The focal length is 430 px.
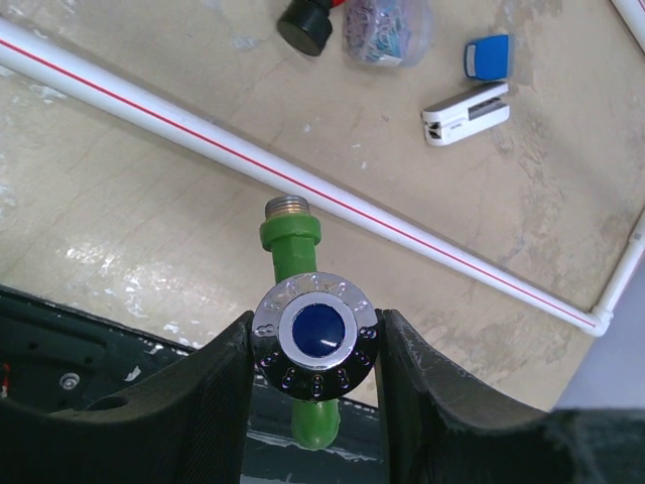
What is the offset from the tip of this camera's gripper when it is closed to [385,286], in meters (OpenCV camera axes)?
(0.071, 0.024, 0.339)

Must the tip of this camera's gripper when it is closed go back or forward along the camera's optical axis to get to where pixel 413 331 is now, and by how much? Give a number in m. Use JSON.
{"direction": "back", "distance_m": 0.027}

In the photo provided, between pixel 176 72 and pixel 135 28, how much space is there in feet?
0.122

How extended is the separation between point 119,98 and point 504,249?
47.6cm

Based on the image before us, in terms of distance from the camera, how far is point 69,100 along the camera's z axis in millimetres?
306

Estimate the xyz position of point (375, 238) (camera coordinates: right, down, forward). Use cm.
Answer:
(5.7, -0.4, 46.1)

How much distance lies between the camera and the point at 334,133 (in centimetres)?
40.3

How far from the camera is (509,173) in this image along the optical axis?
1.721 feet

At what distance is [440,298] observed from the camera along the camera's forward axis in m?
0.535

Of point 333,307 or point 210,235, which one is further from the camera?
point 210,235

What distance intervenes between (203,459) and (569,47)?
0.603 metres

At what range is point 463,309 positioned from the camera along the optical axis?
0.561 metres

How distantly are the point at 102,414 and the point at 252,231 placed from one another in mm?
335

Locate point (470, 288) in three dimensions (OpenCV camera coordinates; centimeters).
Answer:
(19.4, 6.1, 55.6)

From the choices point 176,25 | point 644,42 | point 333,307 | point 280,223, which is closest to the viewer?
point 333,307

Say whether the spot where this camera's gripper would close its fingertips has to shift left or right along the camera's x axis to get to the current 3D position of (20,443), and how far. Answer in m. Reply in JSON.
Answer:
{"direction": "left", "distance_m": 0.027}

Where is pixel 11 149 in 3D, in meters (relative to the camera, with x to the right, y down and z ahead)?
(-0.208, -0.062, 0.301)

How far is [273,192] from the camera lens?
1.291 ft

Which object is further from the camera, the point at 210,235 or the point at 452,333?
the point at 452,333

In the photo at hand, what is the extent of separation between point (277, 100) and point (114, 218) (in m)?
0.161

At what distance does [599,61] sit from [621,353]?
533mm

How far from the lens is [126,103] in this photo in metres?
0.299

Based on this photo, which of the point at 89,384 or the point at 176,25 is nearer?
the point at 176,25

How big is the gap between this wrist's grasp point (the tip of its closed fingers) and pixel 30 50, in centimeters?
25.3

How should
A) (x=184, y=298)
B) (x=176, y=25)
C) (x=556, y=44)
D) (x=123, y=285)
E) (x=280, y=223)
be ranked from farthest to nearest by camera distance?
(x=556, y=44)
(x=184, y=298)
(x=123, y=285)
(x=176, y=25)
(x=280, y=223)

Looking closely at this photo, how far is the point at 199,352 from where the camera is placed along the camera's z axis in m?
0.102

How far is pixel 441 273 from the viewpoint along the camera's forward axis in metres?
0.522
